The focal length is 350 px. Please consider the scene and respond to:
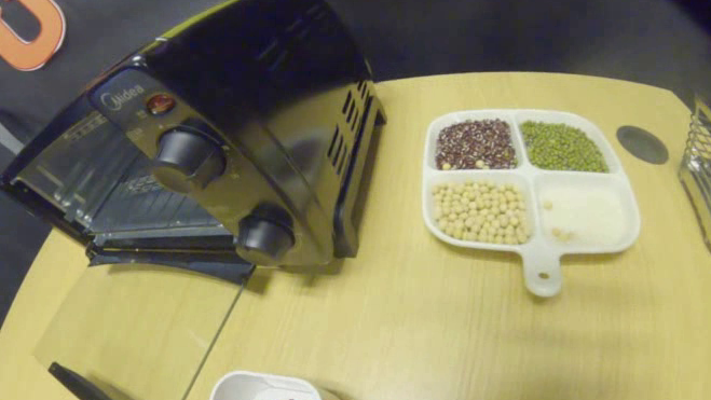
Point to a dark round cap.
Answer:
(641, 143)

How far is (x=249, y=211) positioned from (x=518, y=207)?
0.170 m

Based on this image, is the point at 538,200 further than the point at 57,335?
No

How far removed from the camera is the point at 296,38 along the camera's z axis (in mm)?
211

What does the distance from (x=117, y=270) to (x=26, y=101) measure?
2.156 ft

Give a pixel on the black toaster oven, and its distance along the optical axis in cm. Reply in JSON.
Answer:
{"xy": [234, 120], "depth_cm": 14.8}

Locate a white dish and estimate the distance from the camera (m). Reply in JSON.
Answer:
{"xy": [244, 397], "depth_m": 0.164}

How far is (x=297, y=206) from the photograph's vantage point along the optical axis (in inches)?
7.25

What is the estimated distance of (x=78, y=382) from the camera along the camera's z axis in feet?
0.572

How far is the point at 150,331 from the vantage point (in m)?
0.255

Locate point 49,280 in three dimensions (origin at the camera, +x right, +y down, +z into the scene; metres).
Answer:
(-0.533, 0.131, 0.418)

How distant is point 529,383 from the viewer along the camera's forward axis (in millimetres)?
139

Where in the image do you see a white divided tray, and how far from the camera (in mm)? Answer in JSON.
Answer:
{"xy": [531, 244], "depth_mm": 190}

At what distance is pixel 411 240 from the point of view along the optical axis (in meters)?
0.240

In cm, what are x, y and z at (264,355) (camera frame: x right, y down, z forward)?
(-5.9, 11.9, 20.5)

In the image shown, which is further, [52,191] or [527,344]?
[52,191]

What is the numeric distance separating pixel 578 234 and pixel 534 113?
0.488ft

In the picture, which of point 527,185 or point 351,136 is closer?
point 527,185

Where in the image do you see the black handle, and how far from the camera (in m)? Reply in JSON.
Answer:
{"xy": [87, 392], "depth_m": 0.162}

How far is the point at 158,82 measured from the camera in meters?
0.119

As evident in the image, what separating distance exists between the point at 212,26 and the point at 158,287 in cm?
28.4

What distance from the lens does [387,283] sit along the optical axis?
22.1 centimetres
